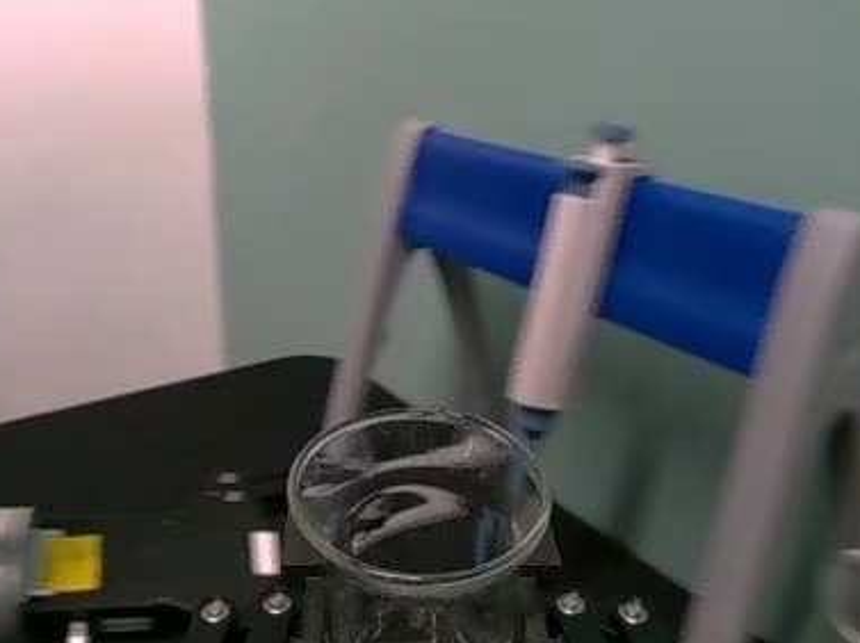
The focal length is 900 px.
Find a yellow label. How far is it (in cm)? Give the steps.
Position in the image: (74, 557)
Opposite edges: (44, 563), (101, 563)
Size in the image = 101 - 44 = 57 px
Real size ≈ 2.2 cm
Depth = focal length · real size / size in the image = 900 · 2.2 / 57 = 34.7 cm
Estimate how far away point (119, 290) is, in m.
1.07
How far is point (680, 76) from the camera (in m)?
0.49
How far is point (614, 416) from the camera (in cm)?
58.2
